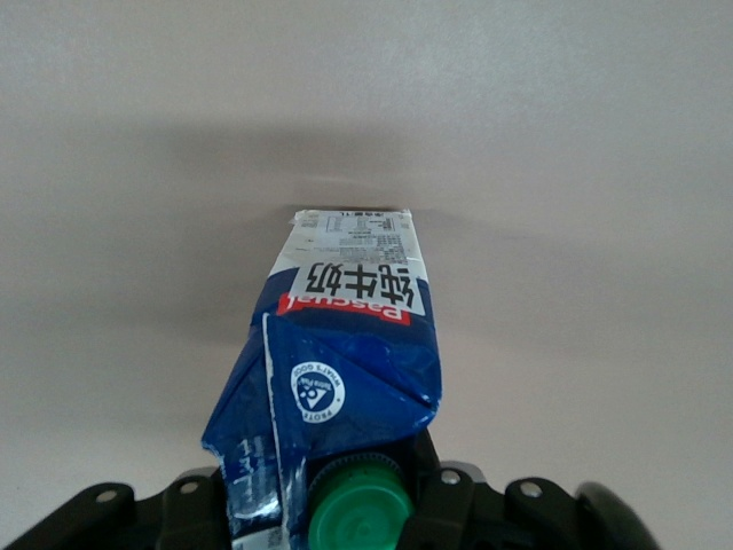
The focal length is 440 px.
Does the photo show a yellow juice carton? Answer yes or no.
No
Where in the image do you see the carton, and how far from the camera (in centimetres)?
[344, 344], 12 cm
what depth is the spot at [708, 516] at
Answer in centimetres. No need to be exact.
42 cm
So how far away from us is the spot at [558, 348] in this picture (centimetres)? No need to be exact.
35 cm
